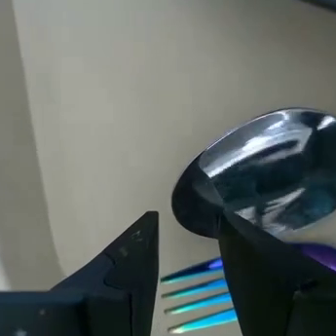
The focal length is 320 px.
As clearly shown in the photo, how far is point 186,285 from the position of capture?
0.426ft

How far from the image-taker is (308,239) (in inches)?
4.59

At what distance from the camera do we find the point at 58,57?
0.439ft

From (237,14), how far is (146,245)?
0.09m

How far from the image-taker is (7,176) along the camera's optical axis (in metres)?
0.13

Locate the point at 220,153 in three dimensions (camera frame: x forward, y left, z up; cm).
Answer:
(11.8, -2.0, 0.5)

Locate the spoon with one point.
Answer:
(277, 180)

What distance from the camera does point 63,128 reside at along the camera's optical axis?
0.14m

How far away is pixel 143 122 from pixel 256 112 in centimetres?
4.3

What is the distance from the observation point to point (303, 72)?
4.19 inches

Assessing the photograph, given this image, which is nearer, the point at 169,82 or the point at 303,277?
the point at 303,277

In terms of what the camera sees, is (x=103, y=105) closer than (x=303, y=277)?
No

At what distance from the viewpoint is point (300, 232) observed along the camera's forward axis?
4.57 inches

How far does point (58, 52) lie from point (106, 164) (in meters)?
0.05

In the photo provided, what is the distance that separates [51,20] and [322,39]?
0.346ft

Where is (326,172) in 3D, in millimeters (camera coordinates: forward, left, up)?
(108, -54, -2)

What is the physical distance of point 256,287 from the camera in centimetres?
7.8

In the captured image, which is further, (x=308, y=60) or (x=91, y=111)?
(x=91, y=111)
